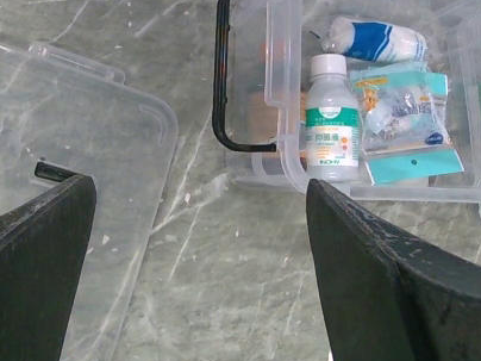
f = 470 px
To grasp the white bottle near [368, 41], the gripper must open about 3.0 cm.
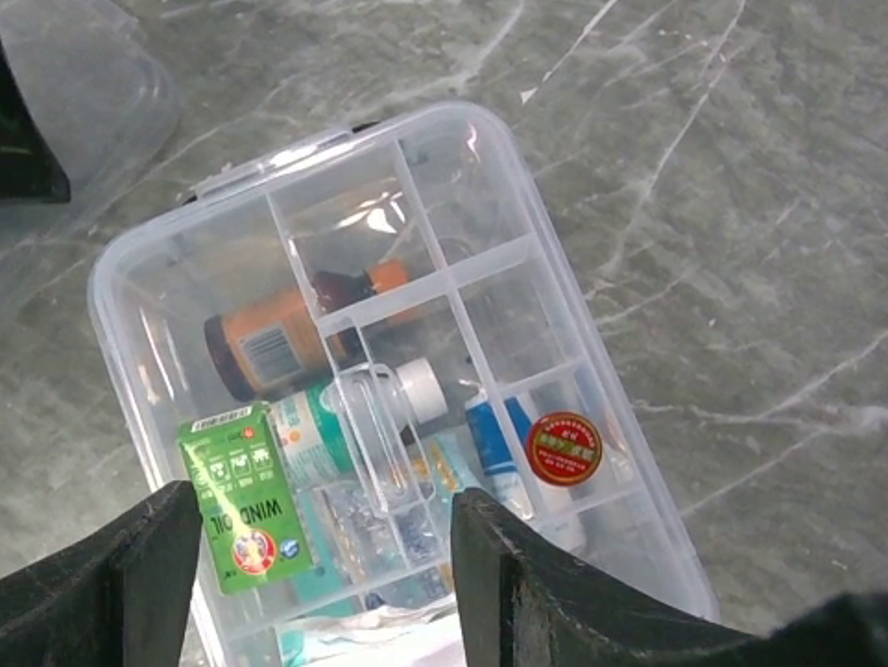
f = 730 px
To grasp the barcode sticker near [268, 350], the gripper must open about 2.2 cm.
